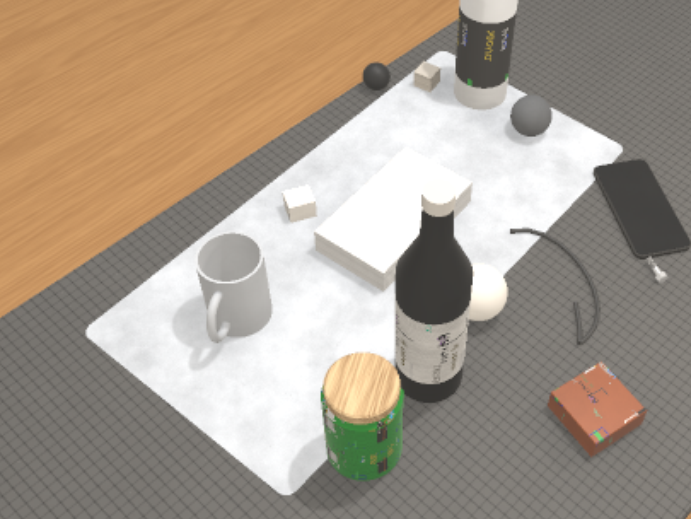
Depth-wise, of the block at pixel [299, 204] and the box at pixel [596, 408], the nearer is the box.
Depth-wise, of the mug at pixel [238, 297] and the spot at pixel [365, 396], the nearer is the spot at pixel [365, 396].
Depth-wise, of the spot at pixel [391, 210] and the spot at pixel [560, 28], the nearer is the spot at pixel [391, 210].
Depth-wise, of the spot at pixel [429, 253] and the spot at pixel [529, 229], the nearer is the spot at pixel [429, 253].
